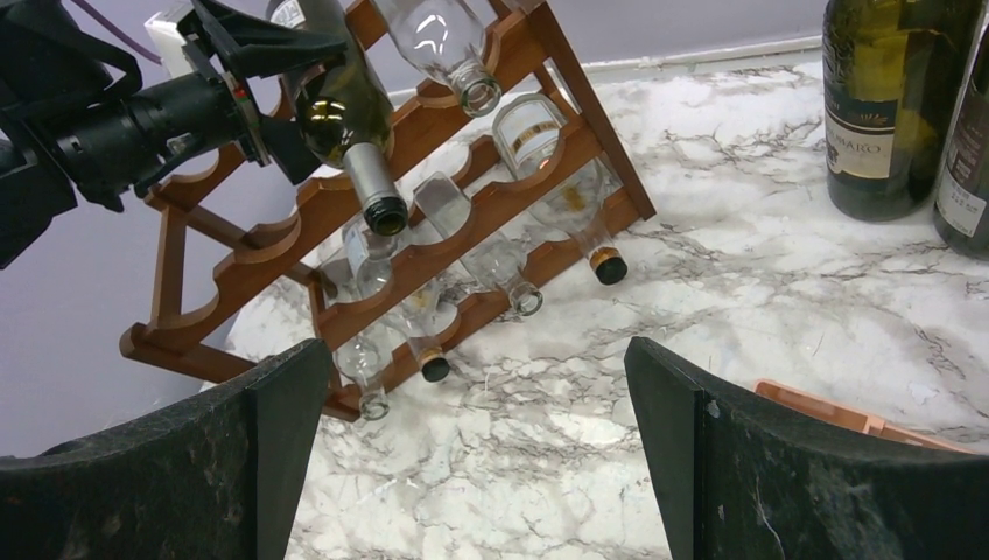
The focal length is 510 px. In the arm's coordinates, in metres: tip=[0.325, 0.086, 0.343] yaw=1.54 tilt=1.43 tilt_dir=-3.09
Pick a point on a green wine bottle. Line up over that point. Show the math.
Green wine bottle: pixel (962, 183)
Where the gripper would land: (699, 495)
Error right in the image ≈ 0.212 m
Error up in the image ≈ 0.159 m
Image right, in the arm's axes = (cos(yaw), sin(yaw)) = (cos(1.54), sin(1.54)) = (0.031, 1.000)
Image up, in the arm's axes = (-sin(yaw), cos(yaw)) = (-1.000, 0.031)
Move = error right * image right + error up * image up = 0.212 * (0.031, 1.000) + 0.159 * (-1.000, 0.031) = (-0.152, 0.217) m
Target = tip + move = (0.325, 0.086) + (-0.152, 0.217) = (0.173, 0.303) m
Length of the move = sqrt((-0.152)^2 + 0.217^2) = 0.265 m
Lined up already (within 0.02 m)? 0.265 >= 0.02, so no
